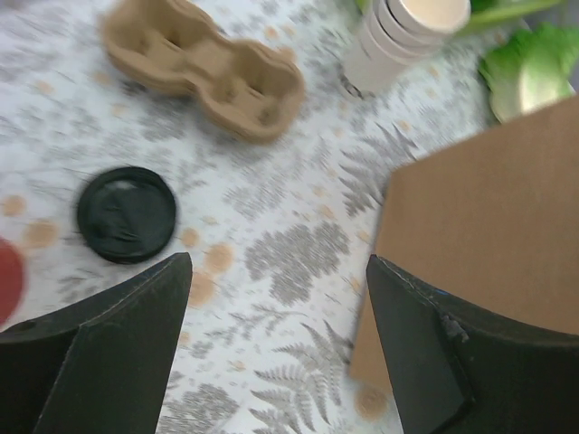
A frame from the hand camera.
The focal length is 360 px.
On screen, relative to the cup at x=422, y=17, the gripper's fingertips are lower.
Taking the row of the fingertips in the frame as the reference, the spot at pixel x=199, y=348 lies below it.
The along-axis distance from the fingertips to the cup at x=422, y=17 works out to 28.1 cm.
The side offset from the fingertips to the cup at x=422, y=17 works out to 13.3 cm right.
